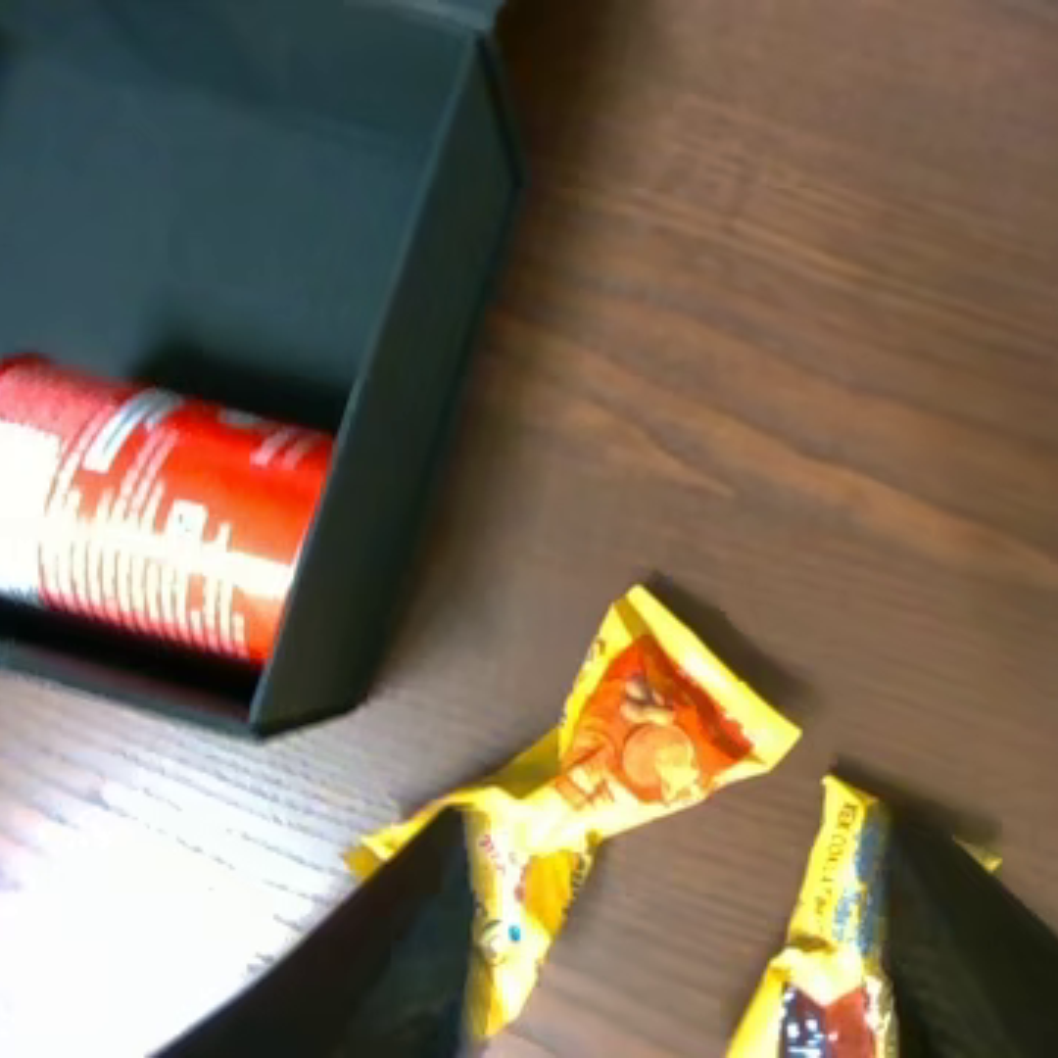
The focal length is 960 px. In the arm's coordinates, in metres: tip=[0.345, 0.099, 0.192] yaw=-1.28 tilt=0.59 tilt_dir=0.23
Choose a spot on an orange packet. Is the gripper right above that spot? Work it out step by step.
Orange packet: pixel (627, 733)
Where the gripper would land: (637, 751)
Offset right in the image ≈ -0.003 m
Offset up in the image ≈ 0.005 m
Image right, in the arm's axes = (cos(yaw), sin(yaw)) = (cos(-1.28), sin(-1.28)) = (0.287, -0.958)
Image up, in the arm's axes = (-sin(yaw), cos(yaw)) = (0.958, 0.287)
Move = offset right · image right + offset up · image up = -0.003 · (0.287, -0.958) + 0.005 · (0.958, 0.287) = (0.004, 0.004) m
New position = tip + move = (0.345, 0.099) + (0.004, 0.004) = (0.349, 0.103) m
Length of the move = √(0.004² + 0.004²) = 0.006 m
Lined up (within 0.02 m)? 0.006 < 0.02, so yes
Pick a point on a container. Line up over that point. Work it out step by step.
Container: pixel (424, 383)
Where the gripper would land: (637, 751)
Offset right in the image ≈ -0.062 m
Offset up in the image ≈ 0.101 m
Image right, in the arm's axes = (cos(yaw), sin(yaw)) = (cos(-1.28), sin(-1.28)) = (0.287, -0.958)
Image up, in the arm's axes = (-sin(yaw), cos(yaw)) = (0.958, 0.287)
Move = offset right · image right + offset up · image up = -0.062 · (0.287, -0.958) + 0.101 · (0.958, 0.287) = (0.079, 0.088) m
New position = tip + move = (0.345, 0.099) + (0.079, 0.088) = (0.424, 0.187) m
Length of the move = √(0.079² + 0.088²) = 0.118 m
Lined up before the move (within 0.02 m)? 0.118 ≥ 0.02, so no
